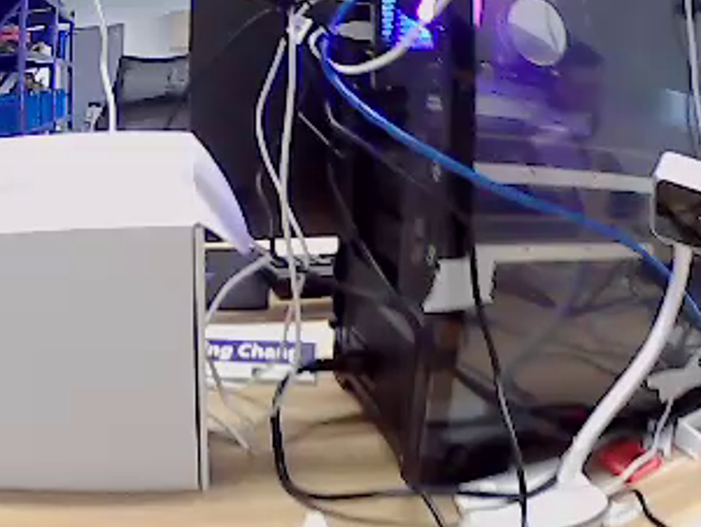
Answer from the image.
Which is at a greater distance from the camera, point (408,441) or point (189,185)?
[A] point (189,185)
[B] point (408,441)
B
Work out how far point (387,385) is from the camera's viewpoint.
[A] 49.9 cm
[B] 30.5 cm
A
Please identify which of point (166,15) and point (653,469) is nearest the camera.
[A] point (653,469)
[B] point (166,15)
A
What's the camera's distance to point (664,413)?
[A] 14.6 cm
[B] 7.8 cm
[C] 27.4 cm
[D] 51.3 cm
D
How far back from the lens is point (22,194)?
[A] 64.1 cm
[B] 36.5 cm
B
